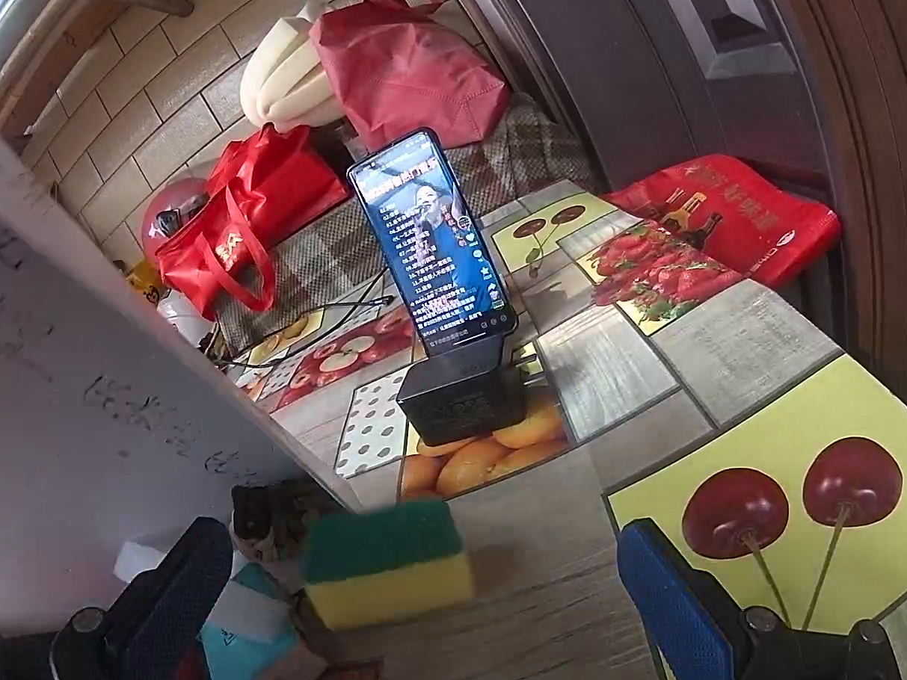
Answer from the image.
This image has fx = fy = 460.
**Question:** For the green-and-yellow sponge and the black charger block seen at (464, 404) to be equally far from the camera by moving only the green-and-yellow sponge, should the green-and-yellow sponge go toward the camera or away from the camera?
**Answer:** Away from the camera

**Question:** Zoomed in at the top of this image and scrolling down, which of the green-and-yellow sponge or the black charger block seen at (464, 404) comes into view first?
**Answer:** The black charger block

